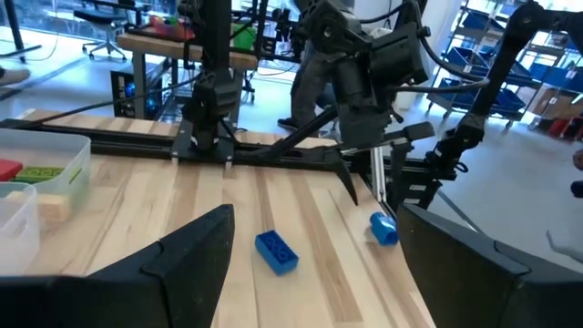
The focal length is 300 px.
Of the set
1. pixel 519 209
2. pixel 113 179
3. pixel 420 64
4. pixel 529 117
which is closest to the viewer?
pixel 420 64

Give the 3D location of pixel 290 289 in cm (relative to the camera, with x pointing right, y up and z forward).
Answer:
(-0.4, -16.1, 38.7)

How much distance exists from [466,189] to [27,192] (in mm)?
3058

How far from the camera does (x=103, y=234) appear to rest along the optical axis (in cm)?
40.7

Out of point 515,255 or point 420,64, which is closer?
point 515,255

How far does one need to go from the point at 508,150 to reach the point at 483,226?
2.375 metres

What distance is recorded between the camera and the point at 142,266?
61mm

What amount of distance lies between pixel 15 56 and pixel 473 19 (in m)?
5.801

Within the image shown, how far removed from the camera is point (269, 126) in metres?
2.910

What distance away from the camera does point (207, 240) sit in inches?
3.10

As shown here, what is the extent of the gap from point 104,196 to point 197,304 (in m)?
0.489

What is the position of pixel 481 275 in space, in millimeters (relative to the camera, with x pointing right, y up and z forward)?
(43, -25, 66)

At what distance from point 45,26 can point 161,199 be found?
187.33 inches

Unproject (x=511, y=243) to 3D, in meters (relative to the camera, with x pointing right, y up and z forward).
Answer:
(1.565, -0.553, 2.094)

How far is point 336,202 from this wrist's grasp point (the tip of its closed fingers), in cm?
48.8

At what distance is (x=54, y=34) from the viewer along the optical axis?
3791 mm

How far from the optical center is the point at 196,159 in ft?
1.967

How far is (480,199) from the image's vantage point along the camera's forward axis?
2.606 m

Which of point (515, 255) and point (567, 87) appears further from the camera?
point (567, 87)

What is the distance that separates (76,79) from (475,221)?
405.7 cm

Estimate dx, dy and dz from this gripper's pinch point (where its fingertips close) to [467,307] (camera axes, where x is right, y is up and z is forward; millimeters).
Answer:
(32, -15, -39)

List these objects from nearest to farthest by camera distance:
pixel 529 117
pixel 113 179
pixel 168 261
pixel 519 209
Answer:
pixel 168 261, pixel 113 179, pixel 519 209, pixel 529 117

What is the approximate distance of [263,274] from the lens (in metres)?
0.400

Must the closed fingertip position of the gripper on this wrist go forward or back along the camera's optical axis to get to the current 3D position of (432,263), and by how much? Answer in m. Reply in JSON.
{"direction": "back", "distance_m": 0.025}

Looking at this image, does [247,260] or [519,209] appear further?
[519,209]

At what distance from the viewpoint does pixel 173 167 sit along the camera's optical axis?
58.6 cm

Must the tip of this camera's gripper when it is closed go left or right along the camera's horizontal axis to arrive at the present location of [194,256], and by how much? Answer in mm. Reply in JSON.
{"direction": "left", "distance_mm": 34}
